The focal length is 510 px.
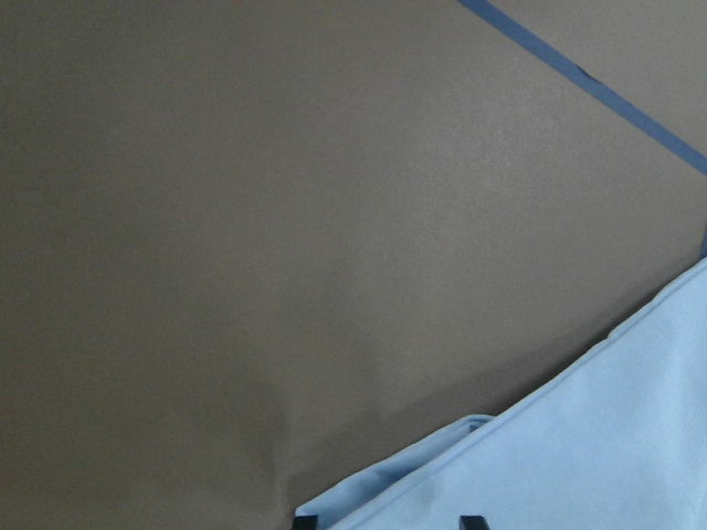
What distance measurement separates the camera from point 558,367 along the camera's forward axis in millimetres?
223

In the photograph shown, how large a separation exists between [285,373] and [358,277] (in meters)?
0.05

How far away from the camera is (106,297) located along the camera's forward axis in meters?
0.17

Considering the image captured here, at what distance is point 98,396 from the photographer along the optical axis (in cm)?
16.5

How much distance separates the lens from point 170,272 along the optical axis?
0.18 m

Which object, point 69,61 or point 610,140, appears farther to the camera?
point 610,140

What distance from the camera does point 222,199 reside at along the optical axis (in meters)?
0.19

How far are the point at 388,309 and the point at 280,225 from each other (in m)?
0.05

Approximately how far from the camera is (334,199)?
201mm

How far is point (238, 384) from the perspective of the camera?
0.18m

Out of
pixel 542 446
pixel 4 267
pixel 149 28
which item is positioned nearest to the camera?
pixel 4 267

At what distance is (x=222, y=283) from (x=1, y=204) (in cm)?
7.4

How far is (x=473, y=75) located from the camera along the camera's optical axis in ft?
0.76

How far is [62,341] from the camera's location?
0.539 ft

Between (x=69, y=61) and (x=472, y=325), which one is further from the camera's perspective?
(x=472, y=325)

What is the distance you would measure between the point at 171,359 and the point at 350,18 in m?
0.15

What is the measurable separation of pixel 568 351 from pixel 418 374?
7.3cm

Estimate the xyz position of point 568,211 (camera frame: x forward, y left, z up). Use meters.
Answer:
(0.236, -0.098, 0.026)

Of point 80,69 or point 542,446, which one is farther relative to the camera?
point 542,446

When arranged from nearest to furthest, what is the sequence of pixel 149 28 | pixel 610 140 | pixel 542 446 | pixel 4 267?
pixel 4 267, pixel 149 28, pixel 542 446, pixel 610 140

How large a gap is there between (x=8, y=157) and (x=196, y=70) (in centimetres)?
7.0

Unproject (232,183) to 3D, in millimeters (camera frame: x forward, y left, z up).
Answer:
(189, 45, 31)

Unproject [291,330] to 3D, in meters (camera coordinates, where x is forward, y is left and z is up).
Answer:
(0.188, 0.023, -0.023)
